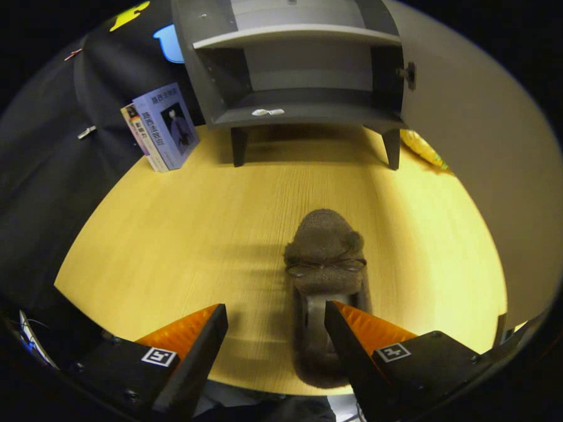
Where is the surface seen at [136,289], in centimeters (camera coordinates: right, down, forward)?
(-23.0, 13.9, 24.3)

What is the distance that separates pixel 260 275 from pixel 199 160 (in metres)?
0.383

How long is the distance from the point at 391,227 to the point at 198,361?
0.967 feet

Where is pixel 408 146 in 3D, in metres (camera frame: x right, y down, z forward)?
(0.306, -0.184, 0.406)

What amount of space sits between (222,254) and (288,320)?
0.138m

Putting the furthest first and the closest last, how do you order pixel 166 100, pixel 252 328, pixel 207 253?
pixel 166 100 > pixel 207 253 > pixel 252 328

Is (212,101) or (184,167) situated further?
(184,167)

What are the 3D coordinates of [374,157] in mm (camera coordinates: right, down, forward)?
(196, -131, 394)

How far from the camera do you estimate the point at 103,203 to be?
1.532 ft

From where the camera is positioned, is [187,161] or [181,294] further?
[187,161]

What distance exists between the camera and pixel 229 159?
44.5cm

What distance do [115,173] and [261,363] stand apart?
0.979 meters

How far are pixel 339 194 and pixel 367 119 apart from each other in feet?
0.511

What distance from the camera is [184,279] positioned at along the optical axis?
24.9 centimetres

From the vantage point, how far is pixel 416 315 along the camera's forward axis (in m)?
0.175

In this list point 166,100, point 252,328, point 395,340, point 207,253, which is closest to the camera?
point 395,340

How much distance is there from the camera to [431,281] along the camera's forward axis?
20.2 cm

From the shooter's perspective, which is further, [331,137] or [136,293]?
[331,137]

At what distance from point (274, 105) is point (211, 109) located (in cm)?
12.5

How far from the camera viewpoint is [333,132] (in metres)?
0.482

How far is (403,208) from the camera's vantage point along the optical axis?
0.968 ft

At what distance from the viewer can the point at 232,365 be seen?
0.534 ft

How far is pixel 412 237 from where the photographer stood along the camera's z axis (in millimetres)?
256
